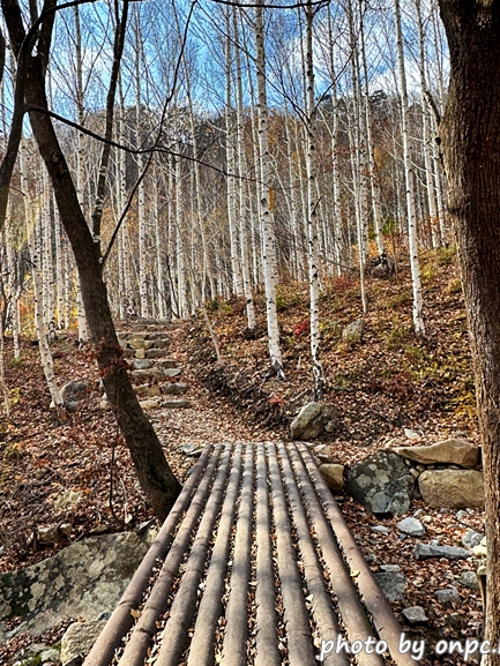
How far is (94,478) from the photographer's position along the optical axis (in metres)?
5.25

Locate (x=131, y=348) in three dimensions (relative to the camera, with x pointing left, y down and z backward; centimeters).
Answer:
(333, 41, -1127)

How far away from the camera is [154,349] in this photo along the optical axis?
38.0 ft

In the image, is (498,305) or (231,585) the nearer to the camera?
(498,305)

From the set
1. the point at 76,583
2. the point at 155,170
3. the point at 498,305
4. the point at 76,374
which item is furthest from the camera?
the point at 155,170

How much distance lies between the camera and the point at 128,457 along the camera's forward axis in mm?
5626

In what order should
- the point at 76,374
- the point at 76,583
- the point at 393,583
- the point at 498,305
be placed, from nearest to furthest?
the point at 498,305
the point at 393,583
the point at 76,583
the point at 76,374

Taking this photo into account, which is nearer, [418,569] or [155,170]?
[418,569]

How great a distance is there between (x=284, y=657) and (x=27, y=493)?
15.7ft

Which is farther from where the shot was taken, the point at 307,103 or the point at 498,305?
the point at 307,103

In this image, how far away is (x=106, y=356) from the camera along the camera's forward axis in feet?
13.0

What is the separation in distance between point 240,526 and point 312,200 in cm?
562

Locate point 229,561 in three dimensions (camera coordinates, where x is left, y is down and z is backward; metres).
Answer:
(0.13, 1.46, -2.62)

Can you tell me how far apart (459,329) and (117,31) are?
265 inches

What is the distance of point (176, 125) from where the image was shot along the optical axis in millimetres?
13595

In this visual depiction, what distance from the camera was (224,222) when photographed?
2373cm

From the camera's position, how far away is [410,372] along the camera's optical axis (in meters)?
6.55

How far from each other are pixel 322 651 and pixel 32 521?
4.31m

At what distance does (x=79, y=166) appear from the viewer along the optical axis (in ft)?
35.3

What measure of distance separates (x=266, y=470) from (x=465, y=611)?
2.05 metres

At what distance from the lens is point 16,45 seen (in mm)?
3279

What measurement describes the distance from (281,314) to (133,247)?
58.1 ft

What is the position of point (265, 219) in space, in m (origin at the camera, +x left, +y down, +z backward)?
(-0.30, -2.30, -8.19)
